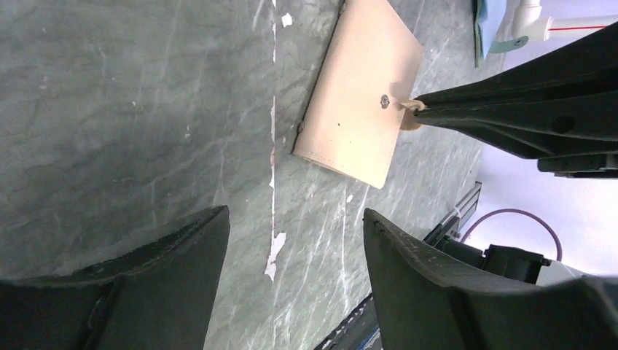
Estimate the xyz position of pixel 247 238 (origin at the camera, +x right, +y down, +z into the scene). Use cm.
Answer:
(-3.3, 3.4, 17.4)

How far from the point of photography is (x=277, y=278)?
20.5 centimetres

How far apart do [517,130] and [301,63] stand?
4.97 inches

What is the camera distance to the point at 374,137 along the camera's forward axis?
8.15 inches

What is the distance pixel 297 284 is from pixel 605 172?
0.628 feet

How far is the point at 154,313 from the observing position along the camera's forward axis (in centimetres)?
7.5

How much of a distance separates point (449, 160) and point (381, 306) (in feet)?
1.297

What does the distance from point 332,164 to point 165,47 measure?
10.7cm

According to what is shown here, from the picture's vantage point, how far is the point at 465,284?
63 millimetres

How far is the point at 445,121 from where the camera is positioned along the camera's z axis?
0.188m

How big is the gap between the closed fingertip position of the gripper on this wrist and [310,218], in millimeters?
68

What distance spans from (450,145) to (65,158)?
44.4 cm

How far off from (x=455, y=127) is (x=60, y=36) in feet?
0.637

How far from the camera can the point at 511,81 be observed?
6.17 inches

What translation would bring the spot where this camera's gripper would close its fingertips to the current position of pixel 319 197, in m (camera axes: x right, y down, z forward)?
(0.014, -0.003, 0.069)

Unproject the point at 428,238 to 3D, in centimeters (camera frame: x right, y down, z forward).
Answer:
(18.3, 9.3, 47.8)

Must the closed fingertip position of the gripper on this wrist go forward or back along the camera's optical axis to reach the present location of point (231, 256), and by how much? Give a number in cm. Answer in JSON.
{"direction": "forward", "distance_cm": 1.9}

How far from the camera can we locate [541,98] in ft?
0.493

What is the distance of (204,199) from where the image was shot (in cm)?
14.5

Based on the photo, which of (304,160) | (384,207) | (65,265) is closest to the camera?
(65,265)

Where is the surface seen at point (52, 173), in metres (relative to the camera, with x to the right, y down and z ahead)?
(-0.081, -0.001, 0.098)

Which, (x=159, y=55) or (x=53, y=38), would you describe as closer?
(x=53, y=38)

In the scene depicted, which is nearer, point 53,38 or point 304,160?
point 53,38

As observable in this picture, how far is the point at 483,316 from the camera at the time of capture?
1.91 inches

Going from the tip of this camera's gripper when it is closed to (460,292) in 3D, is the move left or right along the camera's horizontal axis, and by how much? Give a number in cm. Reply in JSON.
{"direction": "right", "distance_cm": 3.2}

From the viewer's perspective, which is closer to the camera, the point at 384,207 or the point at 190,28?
the point at 190,28

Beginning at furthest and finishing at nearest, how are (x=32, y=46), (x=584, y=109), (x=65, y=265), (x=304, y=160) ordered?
(x=304, y=160), (x=584, y=109), (x=65, y=265), (x=32, y=46)
